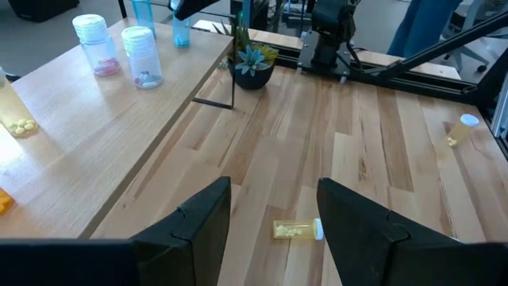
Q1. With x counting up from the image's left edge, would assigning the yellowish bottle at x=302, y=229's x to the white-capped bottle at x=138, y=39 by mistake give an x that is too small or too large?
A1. too large

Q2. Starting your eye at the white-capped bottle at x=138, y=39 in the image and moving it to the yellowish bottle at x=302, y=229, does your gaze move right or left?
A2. right

